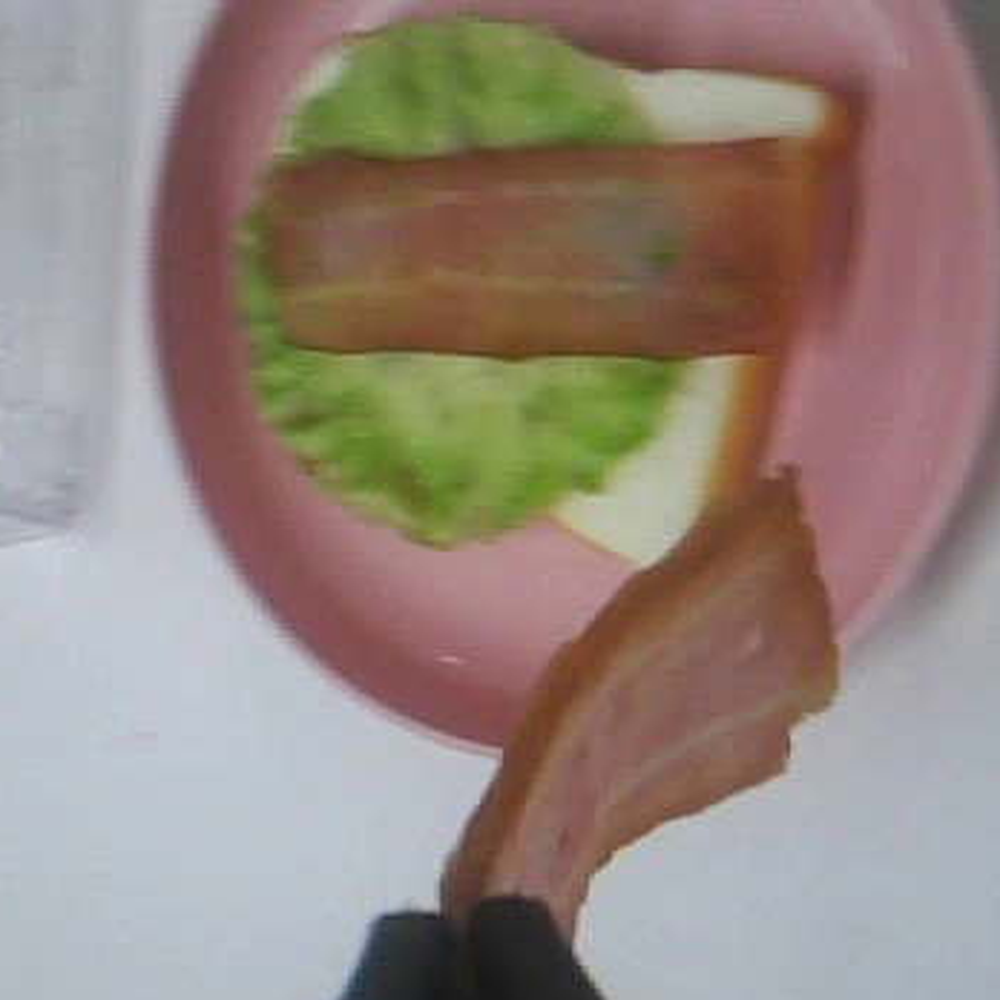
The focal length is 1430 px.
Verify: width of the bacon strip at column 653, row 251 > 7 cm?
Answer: No
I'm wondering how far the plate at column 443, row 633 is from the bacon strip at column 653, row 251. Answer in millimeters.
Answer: 109
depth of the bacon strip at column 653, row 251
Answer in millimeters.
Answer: 294
